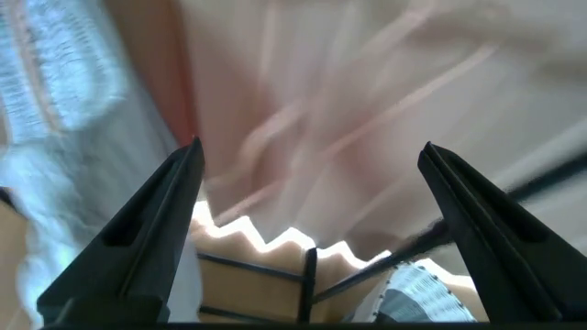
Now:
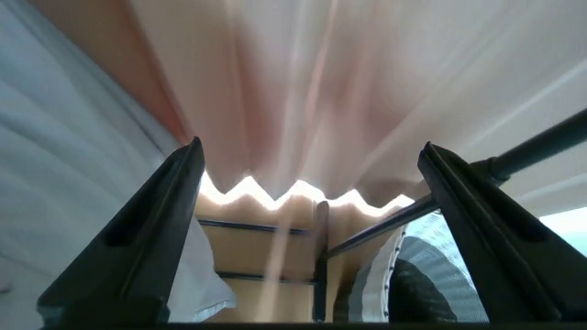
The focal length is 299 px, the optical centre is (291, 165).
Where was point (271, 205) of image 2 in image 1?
[261, 248]
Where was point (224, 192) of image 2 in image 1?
[219, 226]
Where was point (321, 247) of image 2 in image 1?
[306, 294]
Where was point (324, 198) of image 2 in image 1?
[314, 245]
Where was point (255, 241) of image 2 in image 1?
[243, 280]
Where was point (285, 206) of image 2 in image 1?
[275, 250]
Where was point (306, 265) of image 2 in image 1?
[291, 310]
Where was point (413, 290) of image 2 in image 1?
out of view
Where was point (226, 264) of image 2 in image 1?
[213, 299]
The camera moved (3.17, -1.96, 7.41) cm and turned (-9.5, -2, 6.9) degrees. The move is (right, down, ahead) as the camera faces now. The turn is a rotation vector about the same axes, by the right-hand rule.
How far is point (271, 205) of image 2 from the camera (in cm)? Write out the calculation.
In image 1: (261, 248)
Lens distortion: small
With the camera's turn undone = (261, 248) rotated by (9.5, 2, -6.9) degrees = (279, 199)
Parallax in x = 279 - 271 = 8 px, too small to triangulate
Depth ≈ 102.5 cm
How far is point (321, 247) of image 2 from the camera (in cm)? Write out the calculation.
In image 1: (306, 294)
Lens distortion: small
With the camera's turn undone = (306, 294) rotated by (9.5, 2, -6.9) degrees = (327, 236)
Parallax in y = 236 - 247 = -11 px
Pixels from centre = 236 - 165 = 71 px
Depth = (focal length × move down - pixels from centre × move ahead) / parallax = (299 × (-1.96) - 71 × 7.41) / (-11) = (-586.04 - 526.11) / (-11) = -1112.15 / (-11) = 101.1 cm
